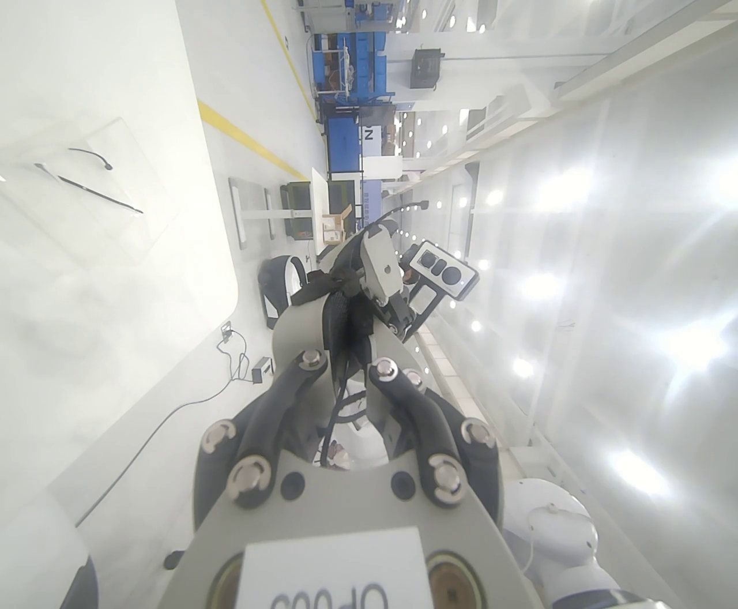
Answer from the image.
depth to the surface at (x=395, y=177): 591 centimeters.
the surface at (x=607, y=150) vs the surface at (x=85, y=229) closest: The surface at (x=85, y=229).
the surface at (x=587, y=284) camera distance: 363 centimeters.
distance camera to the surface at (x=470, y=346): 590 centimeters.
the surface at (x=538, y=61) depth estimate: 396 centimeters.
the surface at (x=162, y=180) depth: 32 centimeters.
